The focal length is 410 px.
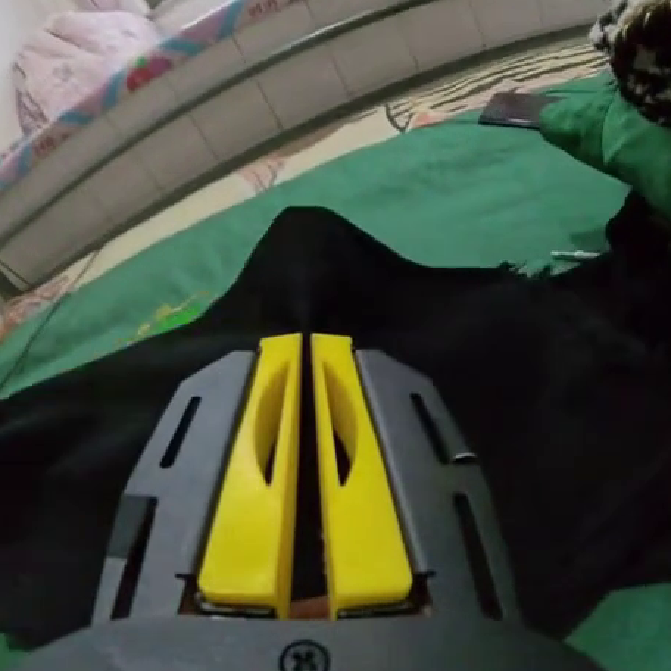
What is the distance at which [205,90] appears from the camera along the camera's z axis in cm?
115.5

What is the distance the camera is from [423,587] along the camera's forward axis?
2.36 inches

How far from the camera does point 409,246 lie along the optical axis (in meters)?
0.47

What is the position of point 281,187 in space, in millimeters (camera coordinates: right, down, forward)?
(-97, -270, 725)

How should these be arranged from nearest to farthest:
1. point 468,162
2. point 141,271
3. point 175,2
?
point 468,162 < point 141,271 < point 175,2

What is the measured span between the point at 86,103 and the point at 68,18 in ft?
4.36

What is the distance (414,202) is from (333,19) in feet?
3.08

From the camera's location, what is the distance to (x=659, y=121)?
6.46 inches

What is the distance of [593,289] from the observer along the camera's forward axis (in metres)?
0.29

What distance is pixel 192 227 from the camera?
0.78 metres

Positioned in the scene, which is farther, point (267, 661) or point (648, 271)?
point (648, 271)

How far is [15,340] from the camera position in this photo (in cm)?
86.4

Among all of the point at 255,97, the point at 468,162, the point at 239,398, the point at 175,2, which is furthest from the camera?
the point at 175,2

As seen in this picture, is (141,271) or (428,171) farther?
(141,271)

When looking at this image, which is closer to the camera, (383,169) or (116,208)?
(383,169)

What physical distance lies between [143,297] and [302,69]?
93.0 cm

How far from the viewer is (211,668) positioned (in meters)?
0.04

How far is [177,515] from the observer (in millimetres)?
67

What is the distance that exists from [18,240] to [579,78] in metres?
1.92

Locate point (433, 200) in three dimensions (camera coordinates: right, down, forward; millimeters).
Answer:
(128, -175, 517)

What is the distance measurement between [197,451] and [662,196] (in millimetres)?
277

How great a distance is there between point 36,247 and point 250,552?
73.60 inches

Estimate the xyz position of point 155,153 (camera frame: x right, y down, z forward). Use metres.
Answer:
(-0.619, -0.634, 1.276)
